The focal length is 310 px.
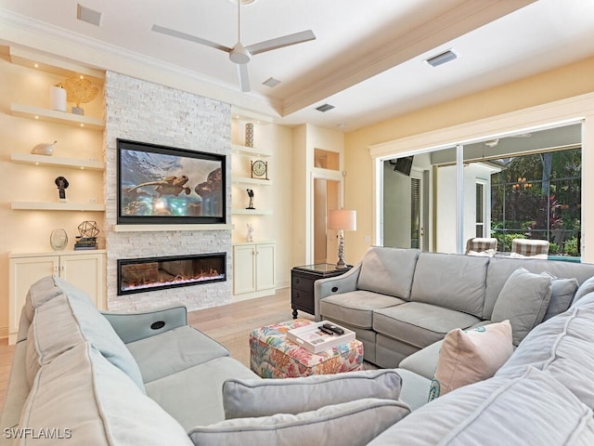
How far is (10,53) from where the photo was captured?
3.37 meters

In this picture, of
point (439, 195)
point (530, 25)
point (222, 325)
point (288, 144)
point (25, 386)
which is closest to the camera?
point (25, 386)

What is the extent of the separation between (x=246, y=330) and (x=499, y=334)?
298 centimetres

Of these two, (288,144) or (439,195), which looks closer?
(439,195)

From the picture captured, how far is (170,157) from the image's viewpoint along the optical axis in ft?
14.4

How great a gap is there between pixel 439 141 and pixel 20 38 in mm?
5433

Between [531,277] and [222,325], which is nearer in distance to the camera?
[531,277]

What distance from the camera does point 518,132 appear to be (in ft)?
13.3

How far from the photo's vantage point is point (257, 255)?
210 inches

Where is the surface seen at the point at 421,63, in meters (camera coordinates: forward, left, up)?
(3.63, -1.47, 1.88)

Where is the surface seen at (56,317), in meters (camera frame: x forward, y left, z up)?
(1.18, 0.92, -0.36)

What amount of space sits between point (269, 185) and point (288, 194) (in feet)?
1.66

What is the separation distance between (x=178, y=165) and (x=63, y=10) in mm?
1991

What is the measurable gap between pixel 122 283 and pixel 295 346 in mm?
2908

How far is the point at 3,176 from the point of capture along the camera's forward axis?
11.5 feet

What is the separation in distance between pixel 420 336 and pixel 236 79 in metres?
4.27

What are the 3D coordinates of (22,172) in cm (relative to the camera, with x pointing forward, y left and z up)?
(362, 322, 59)

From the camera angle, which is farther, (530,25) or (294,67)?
(294,67)

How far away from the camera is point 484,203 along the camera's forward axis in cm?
450

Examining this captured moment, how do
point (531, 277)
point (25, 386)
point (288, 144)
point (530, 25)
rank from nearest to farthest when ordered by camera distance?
point (25, 386), point (531, 277), point (530, 25), point (288, 144)

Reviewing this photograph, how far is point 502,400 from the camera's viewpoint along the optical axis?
1.90 feet

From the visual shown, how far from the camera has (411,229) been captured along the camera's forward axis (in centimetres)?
562

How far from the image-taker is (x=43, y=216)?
3723mm
